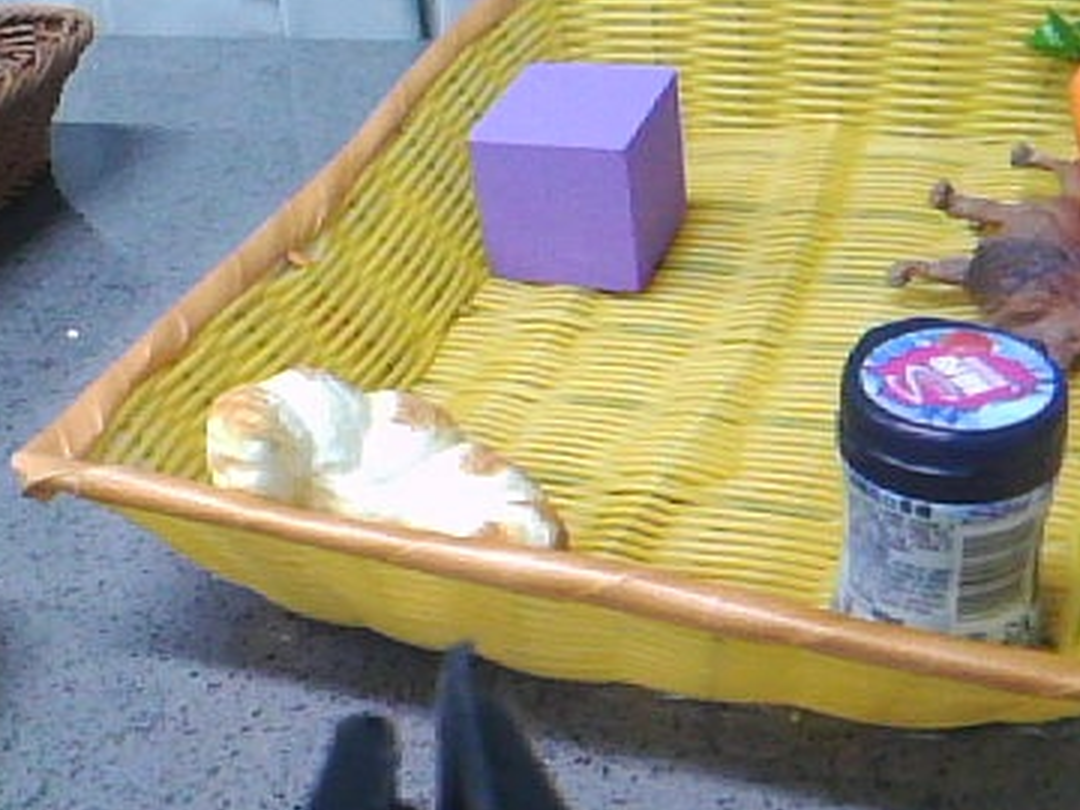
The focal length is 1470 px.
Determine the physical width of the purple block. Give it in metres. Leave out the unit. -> 0.080
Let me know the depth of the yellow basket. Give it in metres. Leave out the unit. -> 0.474
